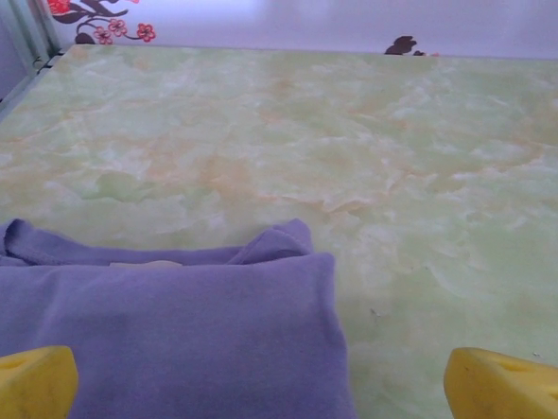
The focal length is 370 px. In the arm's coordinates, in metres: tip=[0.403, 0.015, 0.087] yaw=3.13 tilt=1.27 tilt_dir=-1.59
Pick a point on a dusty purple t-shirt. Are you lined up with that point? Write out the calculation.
Dusty purple t-shirt: at (162, 351)
Spot straight below the gripper: (257, 396)
Error right in the image: about -0.034 m
Error up in the image: about 0.014 m
Image right, in the arm's axes = (cos(yaw), sin(yaw)) = (cos(3.13), sin(3.13)) = (-1.000, 0.012)
Image up, in the arm's axes = (-sin(yaw), cos(yaw)) = (-0.012, -1.000)
Move = error right * image right + error up * image up = -0.034 * (-1.000, 0.012) + 0.014 * (-0.012, -1.000) = (0.034, -0.014) m
Goal = tip + move = (0.403, 0.015) + (0.034, -0.014) = (0.437, 0.001) m
Distance to move = sqrt(0.034^2 + (-0.014)^2) = 0.037 m
Lined up (within 0.02 m)? 0.037 >= 0.02, so no
